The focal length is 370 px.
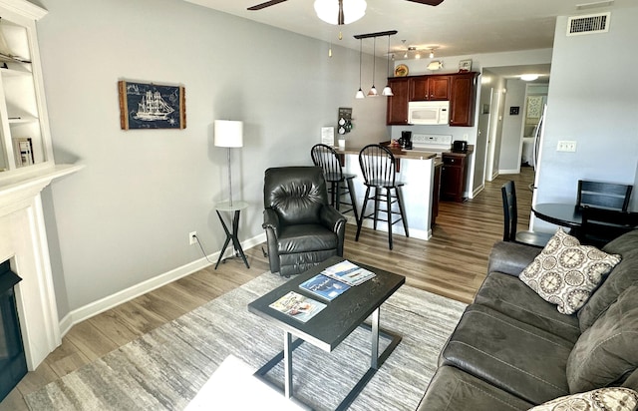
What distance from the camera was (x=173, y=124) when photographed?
326 centimetres

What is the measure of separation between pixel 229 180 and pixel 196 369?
2.06m

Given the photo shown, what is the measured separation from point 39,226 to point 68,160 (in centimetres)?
53

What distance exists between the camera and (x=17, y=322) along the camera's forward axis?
220 centimetres

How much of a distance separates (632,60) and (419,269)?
9.19 feet

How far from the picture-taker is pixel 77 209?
2701mm

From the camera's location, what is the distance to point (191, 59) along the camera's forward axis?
334 cm

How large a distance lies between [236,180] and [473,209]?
4.02 meters

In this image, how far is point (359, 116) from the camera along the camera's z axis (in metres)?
6.16

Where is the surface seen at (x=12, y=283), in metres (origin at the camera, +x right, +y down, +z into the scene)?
(-1.74, 0.44, 2.11)

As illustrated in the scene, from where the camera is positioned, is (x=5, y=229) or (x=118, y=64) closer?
(x=5, y=229)

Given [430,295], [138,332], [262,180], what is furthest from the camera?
[262,180]

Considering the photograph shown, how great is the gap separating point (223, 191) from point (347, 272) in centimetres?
196

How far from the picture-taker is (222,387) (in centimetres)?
208

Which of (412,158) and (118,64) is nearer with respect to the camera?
(118,64)

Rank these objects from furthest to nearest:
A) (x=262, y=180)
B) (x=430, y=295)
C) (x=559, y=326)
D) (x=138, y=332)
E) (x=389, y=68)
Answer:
(x=389, y=68) → (x=262, y=180) → (x=430, y=295) → (x=138, y=332) → (x=559, y=326)

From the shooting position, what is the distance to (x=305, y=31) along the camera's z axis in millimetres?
4418

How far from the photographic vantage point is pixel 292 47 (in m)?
4.47

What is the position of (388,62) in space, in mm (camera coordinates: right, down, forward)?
(1253, -2588, 6719)

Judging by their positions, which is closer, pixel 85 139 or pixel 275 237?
pixel 85 139

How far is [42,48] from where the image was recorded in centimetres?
237

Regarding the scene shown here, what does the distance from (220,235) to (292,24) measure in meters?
2.43

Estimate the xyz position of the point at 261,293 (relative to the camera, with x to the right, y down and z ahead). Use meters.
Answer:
(-0.50, 0.76, 3.21)
